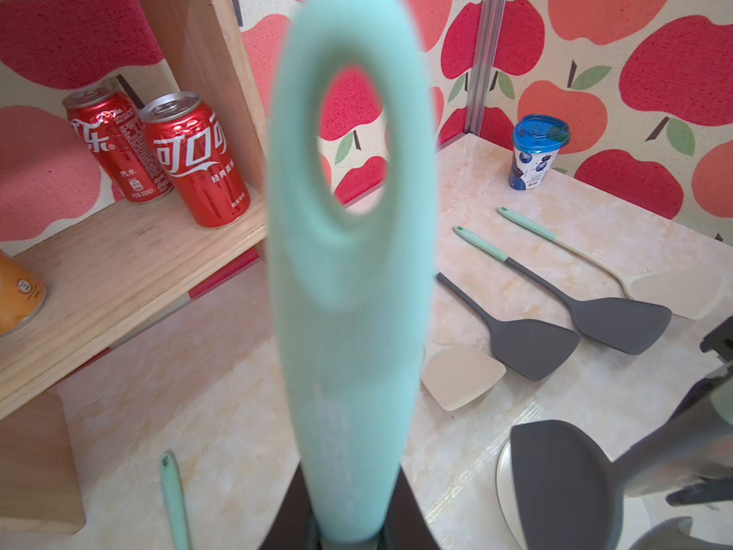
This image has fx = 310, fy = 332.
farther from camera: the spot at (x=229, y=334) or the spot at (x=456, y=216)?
The spot at (x=456, y=216).
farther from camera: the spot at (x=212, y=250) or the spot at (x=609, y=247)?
The spot at (x=609, y=247).
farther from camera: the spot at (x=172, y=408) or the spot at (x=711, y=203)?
The spot at (x=711, y=203).
